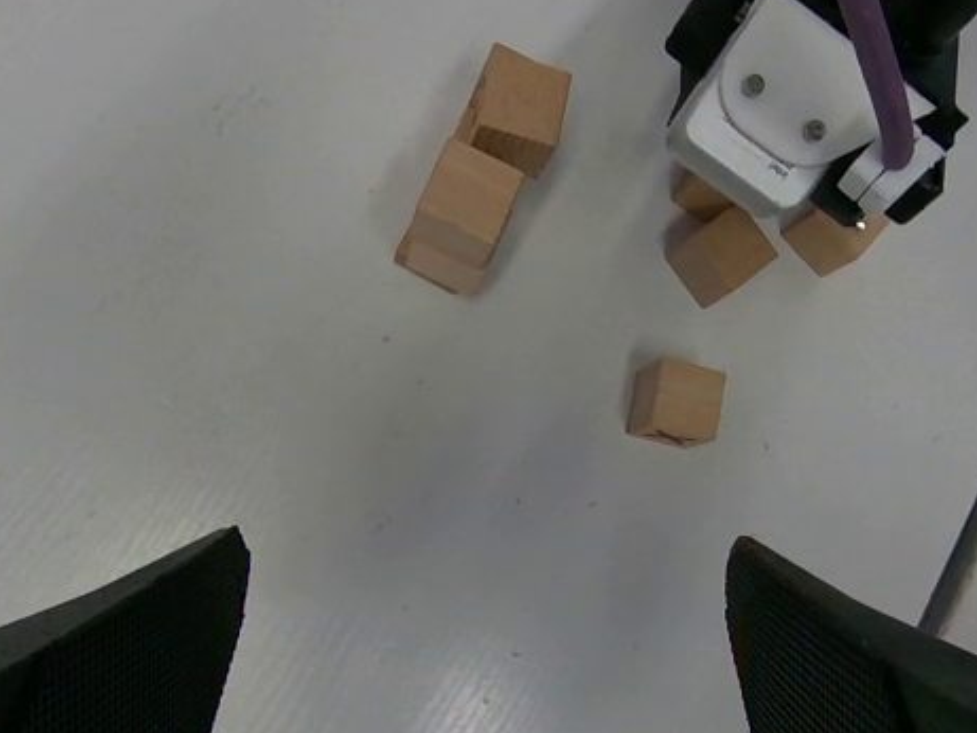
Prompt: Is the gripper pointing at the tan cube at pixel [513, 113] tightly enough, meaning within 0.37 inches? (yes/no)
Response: No.

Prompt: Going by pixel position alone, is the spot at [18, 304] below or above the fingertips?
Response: In the camera image, the spot at [18, 304] is above the fingertips.

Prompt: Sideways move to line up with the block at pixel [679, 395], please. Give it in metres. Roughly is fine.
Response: About 0.07 metres to the right.

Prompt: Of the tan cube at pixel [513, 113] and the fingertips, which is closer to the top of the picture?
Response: The tan cube at pixel [513, 113] is nearer the top of the picture than the fingertips.

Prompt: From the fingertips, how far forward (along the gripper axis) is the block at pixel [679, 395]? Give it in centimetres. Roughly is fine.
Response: 16 centimetres more.

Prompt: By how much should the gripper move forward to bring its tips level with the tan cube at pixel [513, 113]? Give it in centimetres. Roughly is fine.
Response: 20 centimetres along the approach axis.

